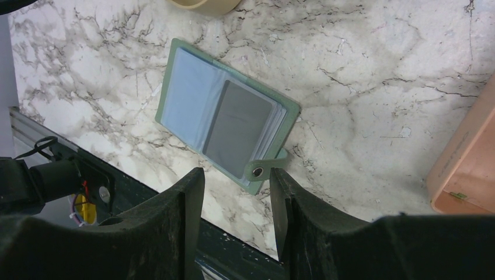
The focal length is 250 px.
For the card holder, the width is 9.6 cm.
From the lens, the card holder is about 24.6 cm away.
